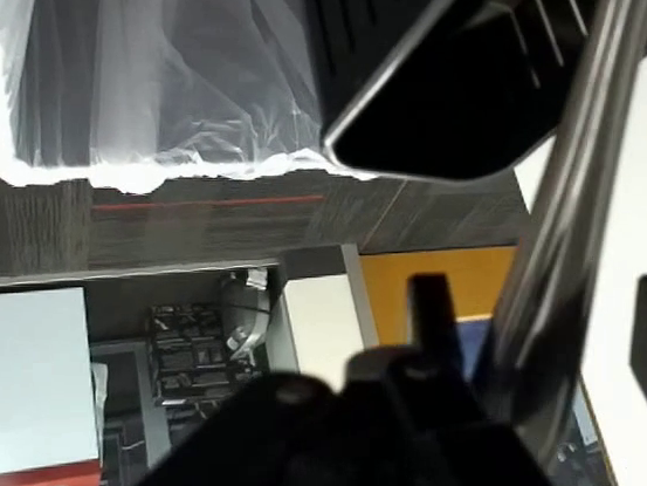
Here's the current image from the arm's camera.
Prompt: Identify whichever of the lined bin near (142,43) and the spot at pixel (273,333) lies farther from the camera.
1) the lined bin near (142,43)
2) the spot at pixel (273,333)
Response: 2

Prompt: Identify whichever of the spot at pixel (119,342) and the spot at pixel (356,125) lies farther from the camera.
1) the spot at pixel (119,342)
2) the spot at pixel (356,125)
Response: 1

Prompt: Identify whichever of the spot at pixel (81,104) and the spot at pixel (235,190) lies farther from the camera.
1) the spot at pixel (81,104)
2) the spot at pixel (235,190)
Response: 2

